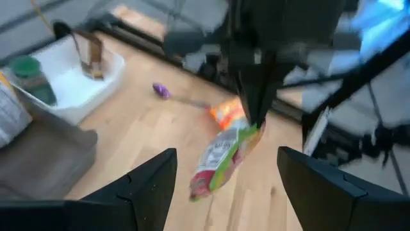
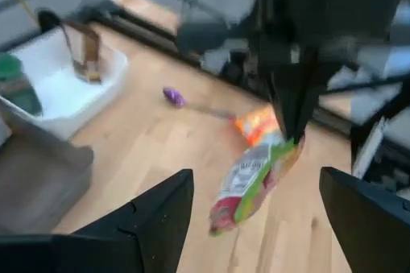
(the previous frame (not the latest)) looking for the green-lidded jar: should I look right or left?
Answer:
left
